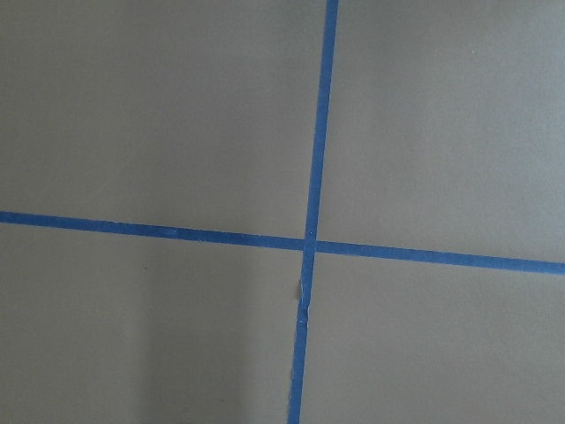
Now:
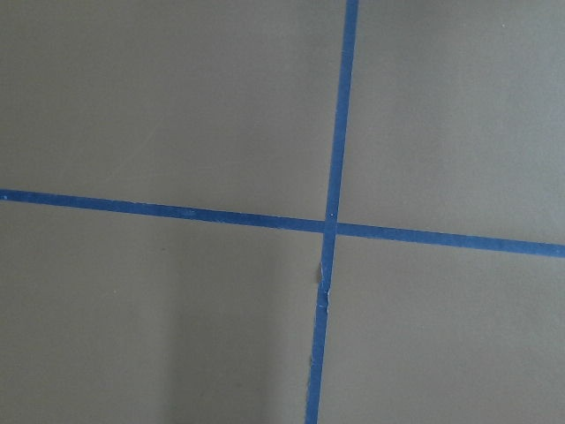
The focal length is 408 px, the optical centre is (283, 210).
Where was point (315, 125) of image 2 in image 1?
[294, 146]
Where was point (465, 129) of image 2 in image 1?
[437, 150]
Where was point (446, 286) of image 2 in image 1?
[419, 300]
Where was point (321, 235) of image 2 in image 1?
[301, 253]
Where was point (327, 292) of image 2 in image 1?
[306, 308]
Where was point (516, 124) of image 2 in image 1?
[484, 146]
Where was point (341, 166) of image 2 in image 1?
[319, 186]
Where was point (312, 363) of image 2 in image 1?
[292, 376]
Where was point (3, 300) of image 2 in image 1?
out of view
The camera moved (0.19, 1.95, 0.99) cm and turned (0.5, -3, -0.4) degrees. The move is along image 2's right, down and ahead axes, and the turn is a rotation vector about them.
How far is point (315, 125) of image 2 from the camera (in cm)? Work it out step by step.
Same point in image 1: (294, 146)
Lens distortion: small
Corrected for the turn = (294, 146) rotated by (-0.5, 3, 0.4) degrees = (316, 150)
Disparity in y = 150 - 125 = 25 px
Pixels from centre = 150 - 210 = -60 px
Depth = (focal length * move down - pixels from centre * move ahead) / disparity = (408 * 1.95 - (-60) * 0.99) / 25 = (795.6 - (-59.4)) / 25 = 855 / 25 = 34.2 cm
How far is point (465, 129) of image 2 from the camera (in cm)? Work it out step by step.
Same point in image 1: (437, 150)
Lens distortion: small
Corrected for the turn = (437, 150) rotated by (-0.5, 3, 0.4) degrees = (462, 154)
Disparity in y = 154 - 129 = 25 px
Pixels from centre = 154 - 210 = -56 px
Depth = (focal length * move down - pixels from centre * move ahead) / disparity = (408 * 1.95 - (-56) * 0.99) / 25 = (795.6 - (-55.44)) / 25 = 851.04 / 25 = 34.0 cm
